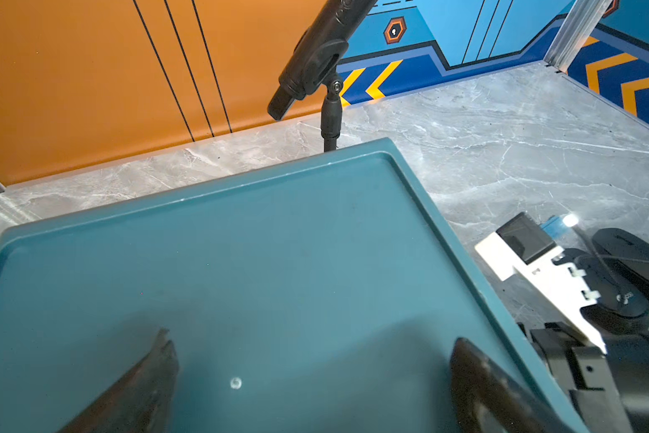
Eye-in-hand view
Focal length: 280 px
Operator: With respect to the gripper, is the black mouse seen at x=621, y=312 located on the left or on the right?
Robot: Should be right.
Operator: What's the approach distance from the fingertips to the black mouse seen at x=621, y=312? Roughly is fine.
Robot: It's 148 millimetres.
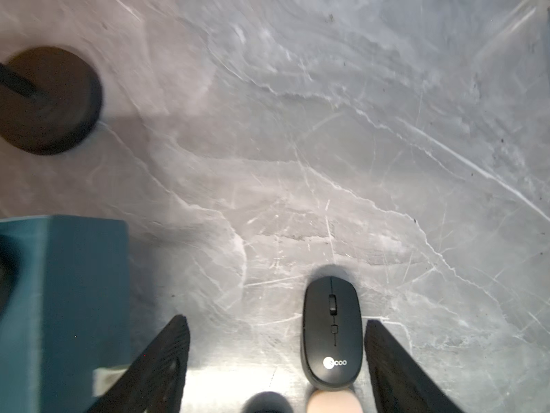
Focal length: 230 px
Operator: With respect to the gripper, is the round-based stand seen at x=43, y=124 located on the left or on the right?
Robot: Should be left.
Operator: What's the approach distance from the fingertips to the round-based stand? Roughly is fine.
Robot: It's 192 millimetres.
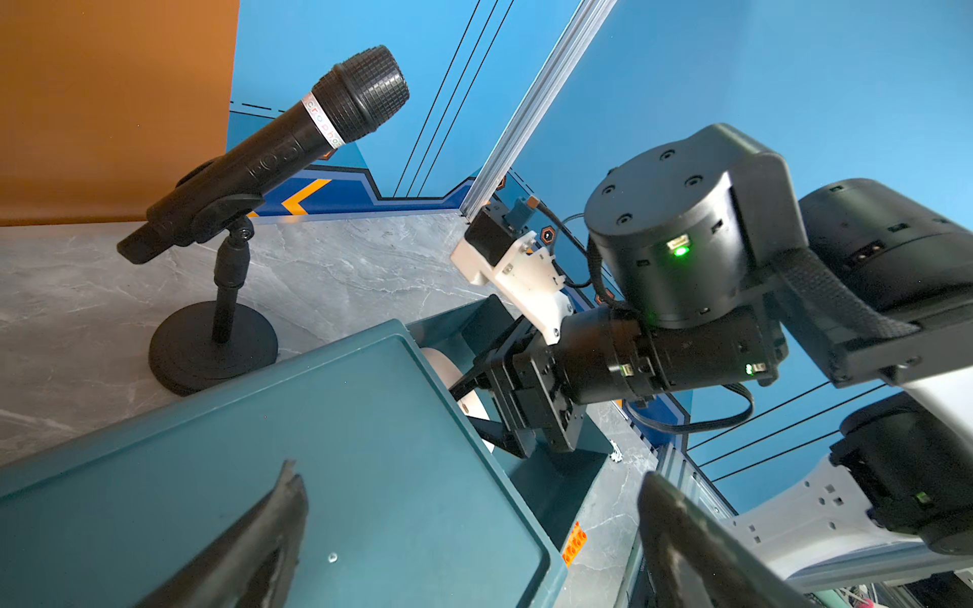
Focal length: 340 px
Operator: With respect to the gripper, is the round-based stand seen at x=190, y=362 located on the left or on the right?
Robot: Should be left.
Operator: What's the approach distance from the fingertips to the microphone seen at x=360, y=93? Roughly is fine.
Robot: It's 203 millimetres.
